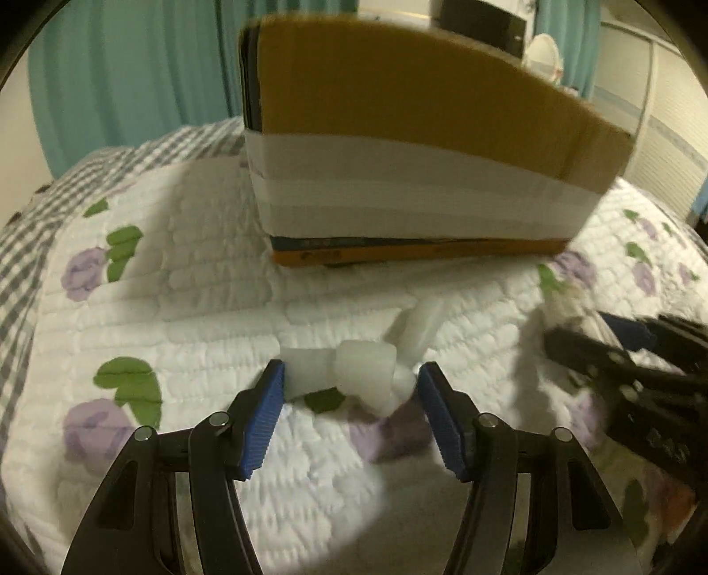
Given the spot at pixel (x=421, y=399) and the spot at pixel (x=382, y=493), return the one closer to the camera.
the spot at pixel (x=382, y=493)
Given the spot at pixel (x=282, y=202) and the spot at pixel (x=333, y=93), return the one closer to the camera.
the spot at pixel (x=333, y=93)
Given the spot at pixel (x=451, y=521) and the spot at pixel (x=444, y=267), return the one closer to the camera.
the spot at pixel (x=451, y=521)
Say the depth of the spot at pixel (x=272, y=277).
136 mm
